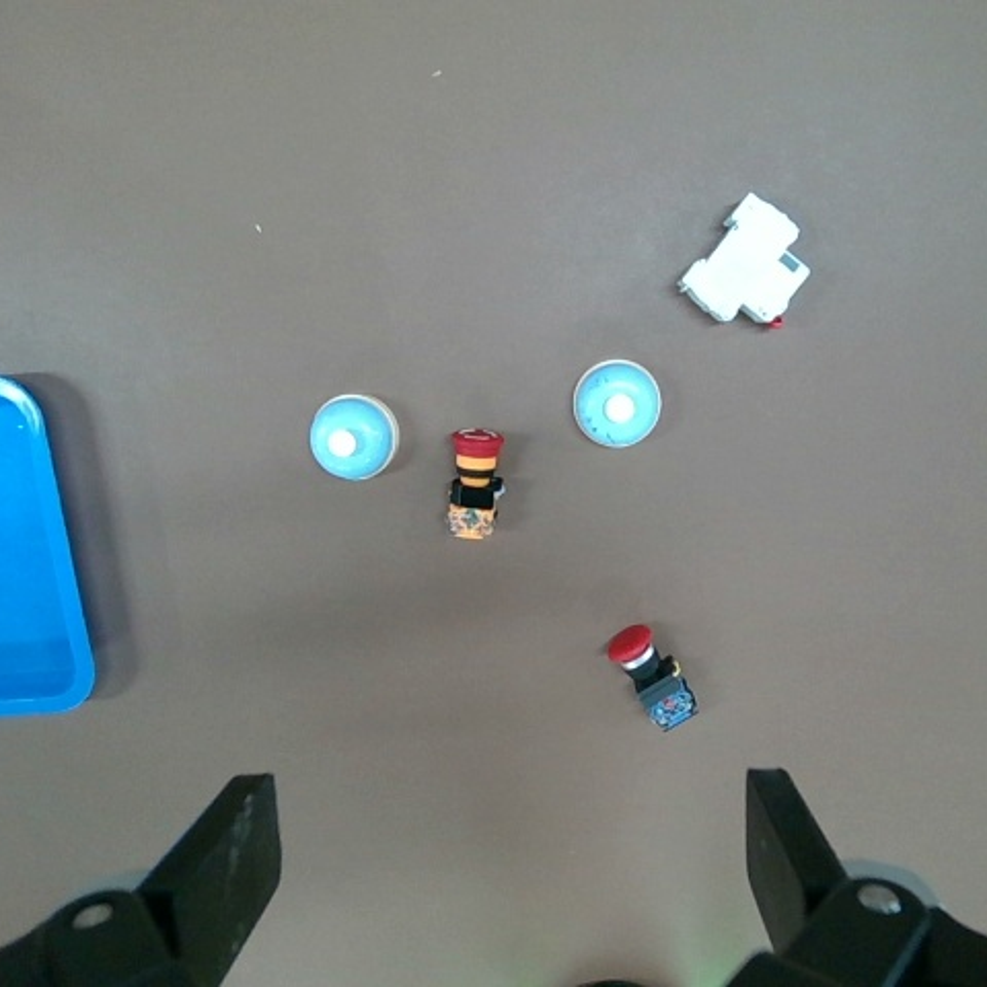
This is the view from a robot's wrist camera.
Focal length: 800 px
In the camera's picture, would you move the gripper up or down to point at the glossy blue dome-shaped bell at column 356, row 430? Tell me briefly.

The answer is up.

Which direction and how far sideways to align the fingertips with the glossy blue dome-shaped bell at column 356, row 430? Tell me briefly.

5.2 in to the left, more or less.

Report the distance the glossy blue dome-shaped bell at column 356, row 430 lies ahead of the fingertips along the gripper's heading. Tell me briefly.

Close to 16.2 in.

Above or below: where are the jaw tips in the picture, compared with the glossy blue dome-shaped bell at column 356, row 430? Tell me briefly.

The jaw tips appear below the glossy blue dome-shaped bell at column 356, row 430 in the picture.

